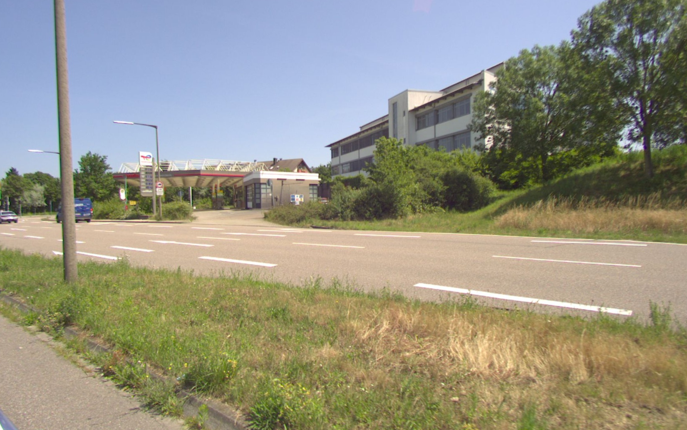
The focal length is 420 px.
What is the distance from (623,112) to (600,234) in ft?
38.9

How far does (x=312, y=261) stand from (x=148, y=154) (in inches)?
1538

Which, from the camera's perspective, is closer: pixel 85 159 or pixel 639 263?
pixel 639 263

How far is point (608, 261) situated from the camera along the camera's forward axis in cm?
936

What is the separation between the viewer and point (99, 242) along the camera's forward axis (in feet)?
63.6

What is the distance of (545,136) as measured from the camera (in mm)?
29539

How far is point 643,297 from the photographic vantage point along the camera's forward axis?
6291 millimetres

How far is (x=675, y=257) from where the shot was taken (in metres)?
9.55

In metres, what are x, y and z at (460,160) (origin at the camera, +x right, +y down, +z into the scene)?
(12.00, -5.52, 43.58)

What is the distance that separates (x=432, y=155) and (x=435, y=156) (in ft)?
2.75

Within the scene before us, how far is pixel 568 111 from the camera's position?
78.4 feet

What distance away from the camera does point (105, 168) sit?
61.0m

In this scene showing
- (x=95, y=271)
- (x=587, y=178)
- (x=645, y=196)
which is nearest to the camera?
(x=95, y=271)

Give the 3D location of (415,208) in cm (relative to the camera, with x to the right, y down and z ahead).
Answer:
(475, -40, 2781)

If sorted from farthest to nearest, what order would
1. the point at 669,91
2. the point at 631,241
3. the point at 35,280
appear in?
the point at 669,91, the point at 631,241, the point at 35,280

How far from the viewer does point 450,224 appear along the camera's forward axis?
2077 centimetres

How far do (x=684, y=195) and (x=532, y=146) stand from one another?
9.30 metres

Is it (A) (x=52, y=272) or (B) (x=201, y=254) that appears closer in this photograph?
(A) (x=52, y=272)

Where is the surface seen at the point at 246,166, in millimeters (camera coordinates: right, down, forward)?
(-15338, -7369, 64543)

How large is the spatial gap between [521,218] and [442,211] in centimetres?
1075

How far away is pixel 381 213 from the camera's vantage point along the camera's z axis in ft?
83.0

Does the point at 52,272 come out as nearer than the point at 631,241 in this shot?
Yes

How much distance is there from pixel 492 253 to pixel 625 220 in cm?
723
